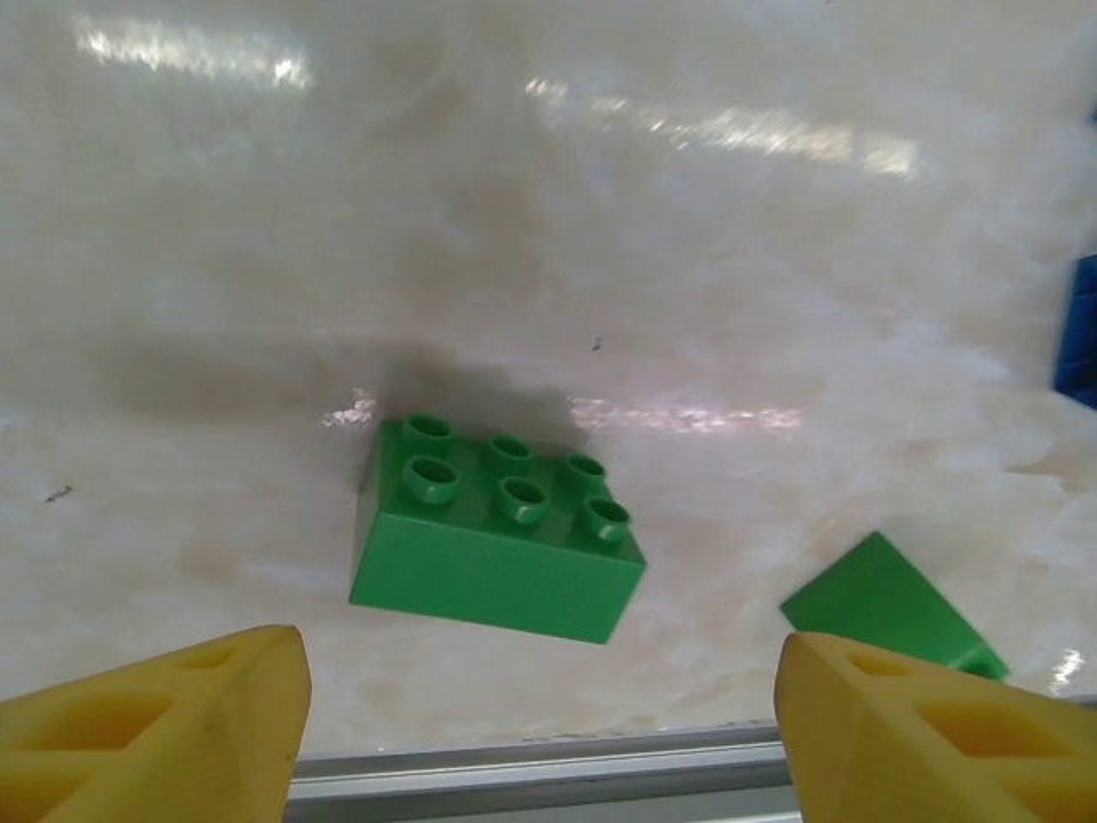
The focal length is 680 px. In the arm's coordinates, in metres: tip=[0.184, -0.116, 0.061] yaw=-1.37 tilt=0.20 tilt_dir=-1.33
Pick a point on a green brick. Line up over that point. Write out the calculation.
Green brick: pixel (499, 539)
Where the gripper would land: (517, 569)
Gap right in the picture ≈ -0.003 m
Gap up in the picture ≈ 0.006 m
Picture right, in the arm's axes = (cos(yaw), sin(yaw)) = (cos(-1.37), sin(-1.37)) = (0.199, -0.980)
Picture up, in the arm's axes = (-sin(yaw), cos(yaw)) = (0.980, 0.199)
Move = gap right · picture right + gap up · picture up = -0.003 · (0.199, -0.980) + 0.006 · (0.980, 0.199) = (0.005, 0.004) m
Target = tip + move = (0.184, -0.116) + (0.005, 0.004) = (0.189, -0.112) m
Length of the move = √(0.005² + 0.004²) = 0.006 m
Already lined up (within 0.02 m)? 0.006 < 0.02, so yes
